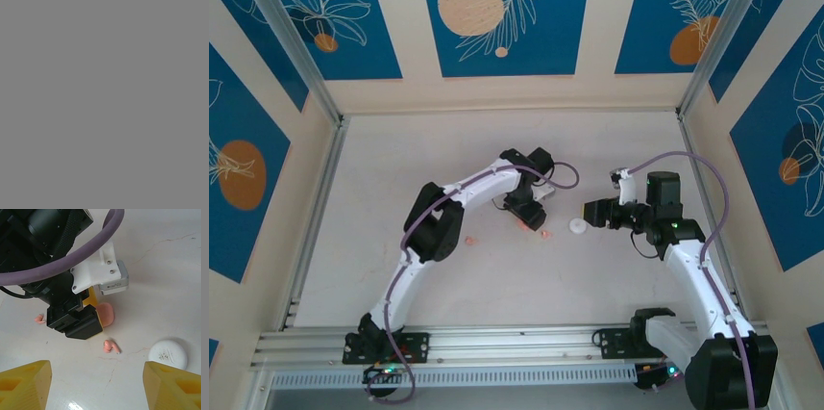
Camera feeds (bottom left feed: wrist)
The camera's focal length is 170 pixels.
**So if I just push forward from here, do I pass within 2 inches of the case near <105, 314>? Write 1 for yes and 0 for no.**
0

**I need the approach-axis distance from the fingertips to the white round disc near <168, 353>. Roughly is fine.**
The white round disc near <168, 353>: 10 centimeters.

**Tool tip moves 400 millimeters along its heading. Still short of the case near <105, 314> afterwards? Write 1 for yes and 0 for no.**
0

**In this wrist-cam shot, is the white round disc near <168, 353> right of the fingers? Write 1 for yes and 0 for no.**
1

